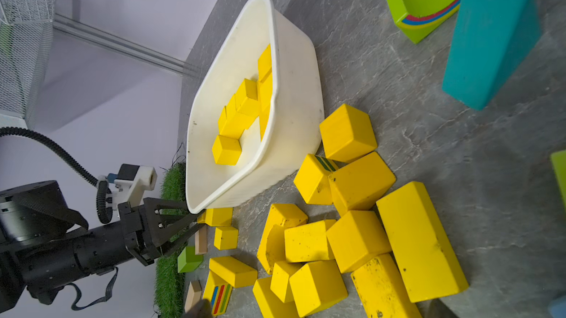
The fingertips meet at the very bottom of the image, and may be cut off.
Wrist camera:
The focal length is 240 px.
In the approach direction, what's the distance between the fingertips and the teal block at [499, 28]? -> I'd say 6.5cm.
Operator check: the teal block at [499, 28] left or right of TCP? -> Confirmed: right.
